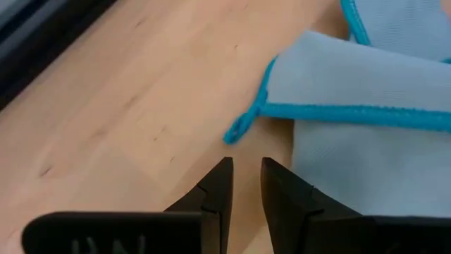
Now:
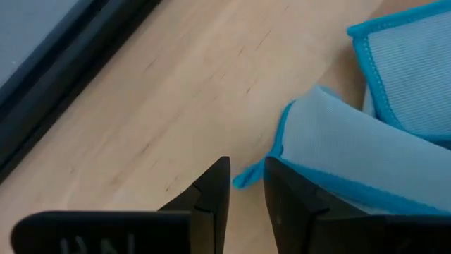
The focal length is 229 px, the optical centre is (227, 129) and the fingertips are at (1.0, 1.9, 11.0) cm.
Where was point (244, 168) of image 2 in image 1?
[232, 118]
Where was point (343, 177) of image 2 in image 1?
[339, 104]
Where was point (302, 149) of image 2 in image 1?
[291, 89]
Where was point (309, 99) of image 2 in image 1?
[299, 43]
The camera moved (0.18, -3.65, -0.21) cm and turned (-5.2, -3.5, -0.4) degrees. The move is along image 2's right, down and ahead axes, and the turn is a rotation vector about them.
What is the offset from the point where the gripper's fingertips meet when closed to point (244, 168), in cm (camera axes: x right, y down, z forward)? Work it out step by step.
Same point in image 1: (232, 118)
Lens distortion: small
With the camera's turn undone = (232, 118) rotated by (5.2, 3.5, 0.4) degrees = (246, 97)
Disparity in y = 97 − 168 = -71 px
Pixels from centre = 97 − 129 = -32 px
Depth = (focal length × move down − pixels from centre × move ahead) / disparity = (229 × (-3.65) − (-32) × (-0.21)) / (-71) = (-835.85 − 6.72) / (-71) = -842.57 / (-71) = 11.9 cm
Right of the camera = (x − centre x) × depth / focal length = (244 − 227) × 11.9 / 229 = 0.9 cm
Down from the camera = (y − centre y) × depth / focal length = (168 − 129) × 11.9 / 229 = 2.0 cm
Offset = (right, down, depth) − fingertips = (0.9, 2.0, 11.9) − (1.0, 1.9, 11.0) = (-0.1, 0.1, 0.9) cm
Between the fingers? maybe
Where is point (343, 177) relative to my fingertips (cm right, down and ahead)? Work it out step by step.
Same point in image 1: (339, 104)
Lens distortion: small
With the camera's turn undone = (339, 104) rotated by (5.2, 3.5, 0.4) degrees = (359, 82)
Disparity in y = 82 − 177 = -95 px
Pixels from centre = 82 − 129 = -47 px
Depth = (focal length × move down − pixels from centre × move ahead) / disparity = (229 × (-3.65) − (-47) × (-0.21)) / (-95) = (-835.85 − 9.87) / (-95) = -845.72 / (-95) = 8.9 cm
Right of the camera = (x − centre x) × depth / focal length = (343 − 227) × 8.9 / 229 = 4.5 cm
Down from the camera = (y − centre y) × depth / focal length = (177 − 129) × 8.9 / 229 = 1.9 cm
Offset = (right, down, depth) − fingertips = (4.5, 1.9, 8.9) − (1.0, 1.9, 11.0) = (3.5, 0.0, -2.1) cm
Between the fingers? maybe
